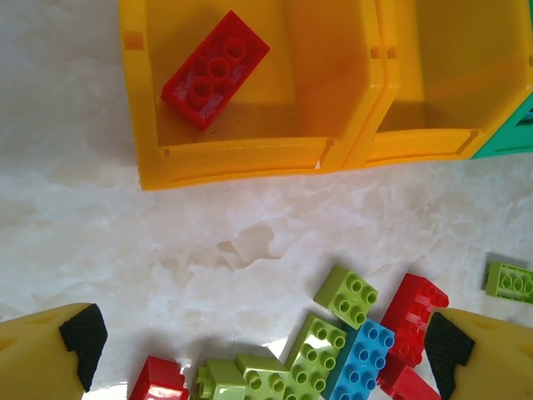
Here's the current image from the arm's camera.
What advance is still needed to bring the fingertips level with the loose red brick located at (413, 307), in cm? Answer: About 12.1 cm.
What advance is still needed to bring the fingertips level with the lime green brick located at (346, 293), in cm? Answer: About 10.7 cm.
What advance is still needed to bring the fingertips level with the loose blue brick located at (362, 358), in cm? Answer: About 9.1 cm.
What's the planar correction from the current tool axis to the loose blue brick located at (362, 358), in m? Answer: The in-plane displacement from the gripper axis to the loose blue brick located at (362, 358) amounts to 0.071 m right and 0.129 m down.
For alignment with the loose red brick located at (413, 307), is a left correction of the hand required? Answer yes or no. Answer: no
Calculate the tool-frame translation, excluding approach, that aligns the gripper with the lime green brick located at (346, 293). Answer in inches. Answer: The gripper should go 2.3 in right and 3.3 in down.
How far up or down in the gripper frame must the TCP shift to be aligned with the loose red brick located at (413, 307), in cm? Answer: For the arm to point straight at the loose red brick located at (413, 307), its up/down shift in the gripper's own frame is 11.0 cm down.
